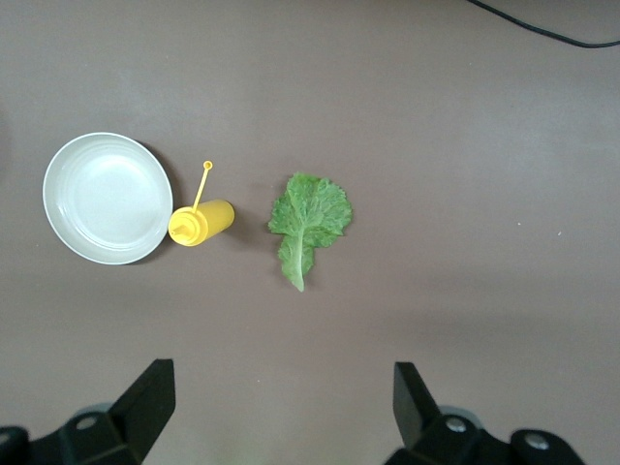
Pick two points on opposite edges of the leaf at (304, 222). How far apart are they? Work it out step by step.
Real size: about 14.0 cm
Edges: (279, 258), (333, 183)
Size in pixels = sqrt((333 - 279)^2 + (258 - 183)^2) = 92 px
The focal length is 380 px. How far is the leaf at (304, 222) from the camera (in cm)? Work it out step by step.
Distance from the camera = focal length * real size / size in pixels = 380 * 14.0 / 92 = 57.8 cm
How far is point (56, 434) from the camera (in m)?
0.10
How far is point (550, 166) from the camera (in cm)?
55.9
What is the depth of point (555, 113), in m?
0.55
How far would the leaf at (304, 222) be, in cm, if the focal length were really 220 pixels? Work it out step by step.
Distance from the camera = focal length * real size / size in pixels = 220 * 14.0 / 92 = 33.5 cm
